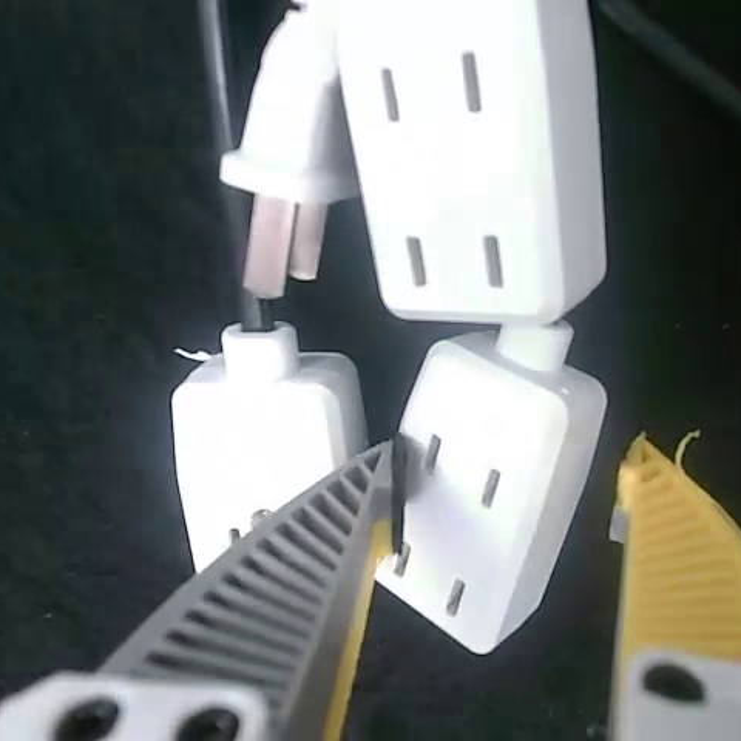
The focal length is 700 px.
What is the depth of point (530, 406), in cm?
10.3
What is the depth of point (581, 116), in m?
0.09
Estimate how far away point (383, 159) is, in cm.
9.1
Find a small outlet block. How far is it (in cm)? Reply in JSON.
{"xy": [504, 527], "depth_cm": 10.9}
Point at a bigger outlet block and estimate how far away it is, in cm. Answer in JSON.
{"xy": [471, 156], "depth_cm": 8.6}
